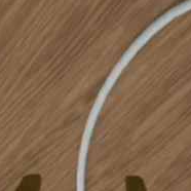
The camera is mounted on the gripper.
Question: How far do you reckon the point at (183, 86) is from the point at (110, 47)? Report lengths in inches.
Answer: 2 inches

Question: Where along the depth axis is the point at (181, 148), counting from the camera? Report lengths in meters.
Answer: 0.23 meters

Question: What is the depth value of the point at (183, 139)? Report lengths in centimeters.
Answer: 23 centimeters

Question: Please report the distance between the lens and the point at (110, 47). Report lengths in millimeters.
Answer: 198 millimeters

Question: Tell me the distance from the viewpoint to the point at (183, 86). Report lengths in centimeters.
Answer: 21 centimeters

